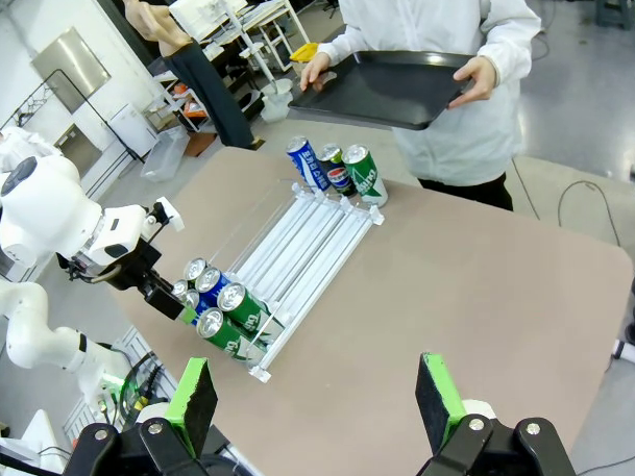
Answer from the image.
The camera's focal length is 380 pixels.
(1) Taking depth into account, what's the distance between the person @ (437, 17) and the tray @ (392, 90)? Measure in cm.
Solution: The distance from the person @ (437, 17) to the tray @ (392, 90) is 16.7 centimetres.
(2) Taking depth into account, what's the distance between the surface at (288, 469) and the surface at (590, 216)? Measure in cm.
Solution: The distance from the surface at (288, 469) to the surface at (590, 216) is 165.1 centimetres.
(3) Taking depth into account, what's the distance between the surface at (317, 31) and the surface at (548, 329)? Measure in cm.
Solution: The distance from the surface at (317, 31) to the surface at (548, 329) is 420.8 centimetres.
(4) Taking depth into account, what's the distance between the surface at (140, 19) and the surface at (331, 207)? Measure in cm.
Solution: The distance from the surface at (140, 19) to the surface at (331, 207) is 200.6 centimetres.
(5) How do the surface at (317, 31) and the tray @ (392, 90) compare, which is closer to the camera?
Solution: When the surface at (317, 31) and the tray @ (392, 90) are compared by distance to the camera, the closer is the tray @ (392, 90).
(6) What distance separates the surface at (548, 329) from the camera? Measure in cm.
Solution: The depth at the surface at (548, 329) is 46.9 centimetres.
